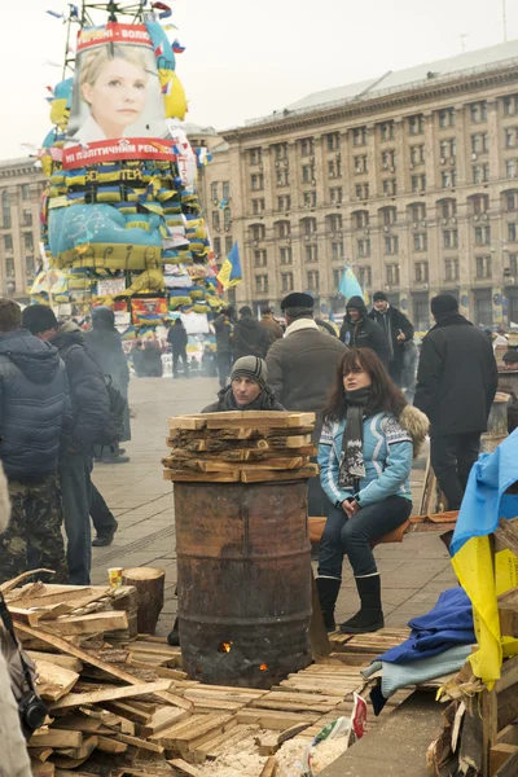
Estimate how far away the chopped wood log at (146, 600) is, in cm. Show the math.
Edge pixels: (144, 566), (141, 634)
True span ≈ 37.0 cm
Span in pixels = √((144 - 141)² + (634 - 566)²) = 68 px
Focal length ≈ 1280 px
Depth = focal length × true span / span in pixels = 1280 × 37.0 / 68 = 696.5 cm
